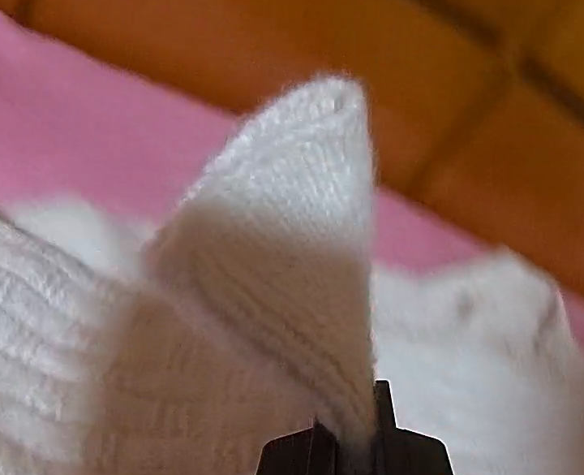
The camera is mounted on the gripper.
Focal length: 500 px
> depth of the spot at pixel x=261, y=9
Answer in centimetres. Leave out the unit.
33
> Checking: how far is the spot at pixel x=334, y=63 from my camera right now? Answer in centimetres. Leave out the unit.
36
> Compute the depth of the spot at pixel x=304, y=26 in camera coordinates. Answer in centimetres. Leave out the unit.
34
